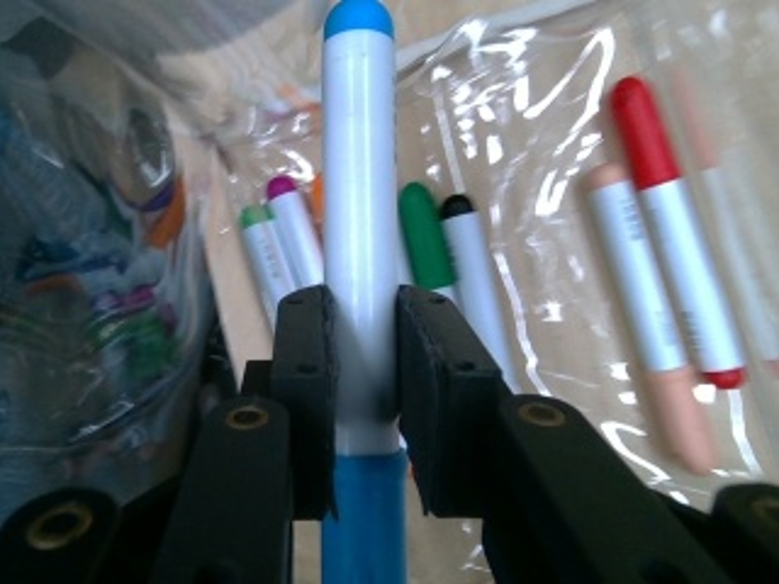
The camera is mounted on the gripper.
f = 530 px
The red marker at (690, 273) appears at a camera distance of 0.22 m.
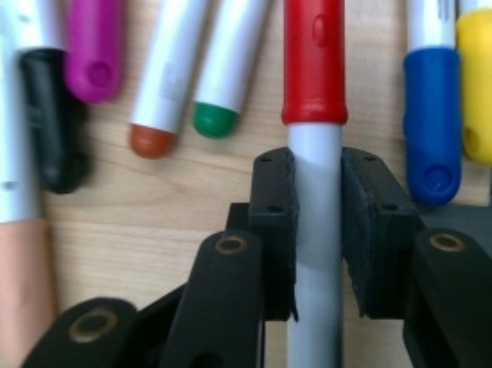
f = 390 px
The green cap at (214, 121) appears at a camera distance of 0.12 m.
